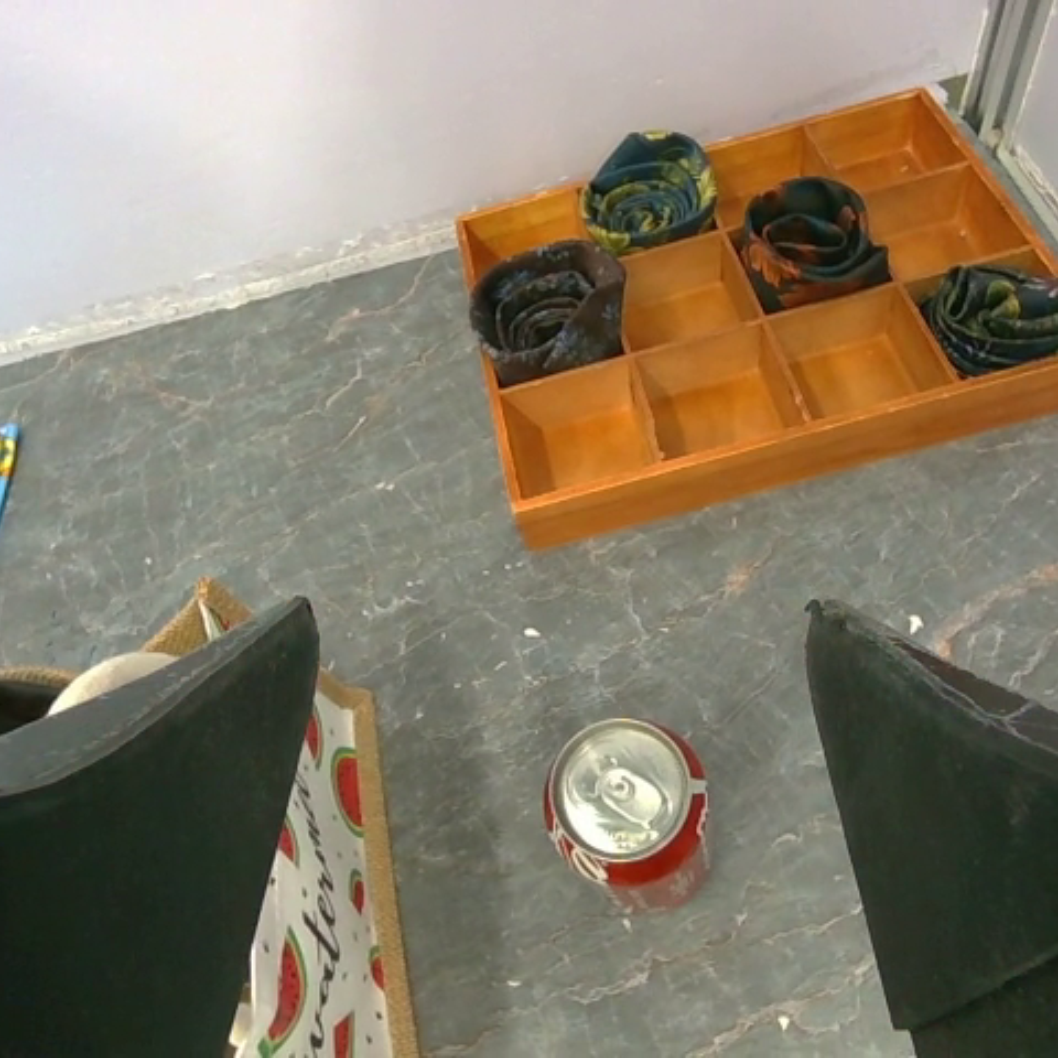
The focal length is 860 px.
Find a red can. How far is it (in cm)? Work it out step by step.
Position in the image: (624, 792)
Edge pixels: (545, 817), (706, 813)
Apparent size = sqrt((706 - 545)**2 + (817 - 813)**2) = 161 px
True size ~ 6.0 cm
Depth = focal length * true size / apparent size = 860 * 6.0 / 161 = 32.0 cm
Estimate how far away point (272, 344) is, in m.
0.65
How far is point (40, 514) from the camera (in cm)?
60.0
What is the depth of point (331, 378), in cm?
61.9
